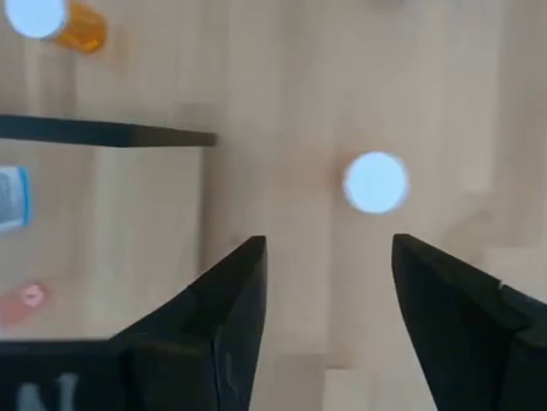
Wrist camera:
distance gripper fingertips→the white-capped bottle at (374, 182)? [cm] Reply in plain English.
Answer: The gap from the gripper tips to the white-capped bottle at (374, 182) is around 18.6 cm.
